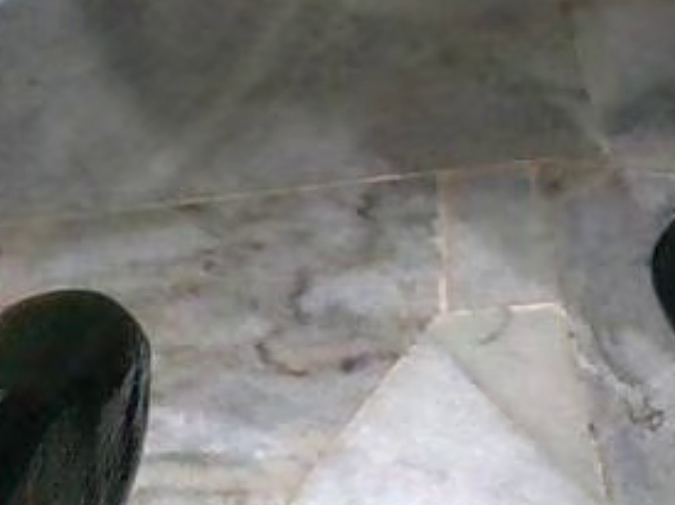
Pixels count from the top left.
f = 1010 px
**Question:** Pixel [57, 452] is how far from the camera? Tell me briefly.
**Answer:** That's 7.6 centimeters.

**Question:** camera to pixel [607, 471] distance pls
Tell me briefly.
**Answer:** 59.6 centimeters, roughly.

**Question:** Is pixel [23, 397] nearer to the point the photo was taken from than pixel [30, 264]?
**Answer:** Yes.

**Question:** What's the straight distance from pixel [30, 264] over to pixel [454, 38]? Tell me briefly.
**Answer:** They're about 32.7 centimeters apart.

**Question:** Roughly how far is pixel [57, 452] from pixel [607, 471] in the actual scene? Tell me briefly.
**Answer:** It comes to 56.5 centimeters.

**Question:** Given pixel [80, 338] and pixel [442, 222], return the one farther from the camera. Tell me briefly.
**Answer:** Probably pixel [442, 222].

